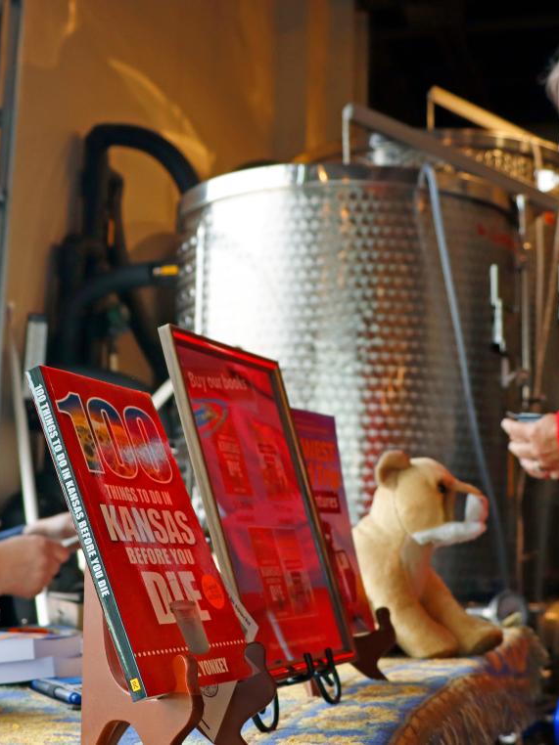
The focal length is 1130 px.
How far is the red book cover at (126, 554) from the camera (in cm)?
95.8
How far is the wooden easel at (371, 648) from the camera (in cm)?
145.0
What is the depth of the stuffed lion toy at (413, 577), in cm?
171.2
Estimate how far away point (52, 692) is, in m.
1.300
